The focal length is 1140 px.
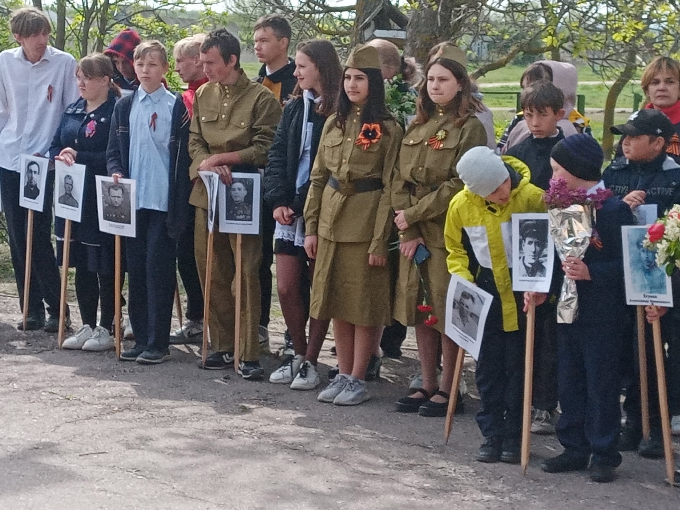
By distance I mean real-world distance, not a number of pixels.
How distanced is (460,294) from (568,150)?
0.91 m

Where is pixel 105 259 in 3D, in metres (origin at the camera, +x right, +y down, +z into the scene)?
(-1.67, 0.03, 8.15)

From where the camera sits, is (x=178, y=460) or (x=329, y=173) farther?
(x=329, y=173)

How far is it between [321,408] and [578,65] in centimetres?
389

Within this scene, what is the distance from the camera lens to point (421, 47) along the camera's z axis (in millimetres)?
9253

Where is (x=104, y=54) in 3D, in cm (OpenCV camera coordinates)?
(-173, -147, 835)

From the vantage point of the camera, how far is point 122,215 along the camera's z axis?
7776 mm

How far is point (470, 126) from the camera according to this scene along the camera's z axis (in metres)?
6.27

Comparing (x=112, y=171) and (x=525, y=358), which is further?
(x=112, y=171)

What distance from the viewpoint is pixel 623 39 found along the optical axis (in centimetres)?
745

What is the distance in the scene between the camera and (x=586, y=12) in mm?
7893

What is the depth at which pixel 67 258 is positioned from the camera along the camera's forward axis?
8228mm

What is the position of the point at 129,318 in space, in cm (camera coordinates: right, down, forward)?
(-153, 46, 831)

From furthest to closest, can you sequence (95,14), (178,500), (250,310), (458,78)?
(95,14), (250,310), (458,78), (178,500)

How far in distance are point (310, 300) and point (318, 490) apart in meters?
2.15

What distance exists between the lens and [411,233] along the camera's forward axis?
648cm

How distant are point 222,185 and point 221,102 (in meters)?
0.55

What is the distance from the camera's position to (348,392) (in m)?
6.86

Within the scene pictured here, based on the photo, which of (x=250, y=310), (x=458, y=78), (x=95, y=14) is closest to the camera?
(x=458, y=78)

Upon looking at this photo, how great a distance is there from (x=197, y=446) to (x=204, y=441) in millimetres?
97

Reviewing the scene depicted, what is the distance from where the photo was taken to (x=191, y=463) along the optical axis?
5.66 meters

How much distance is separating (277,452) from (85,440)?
3.42 ft
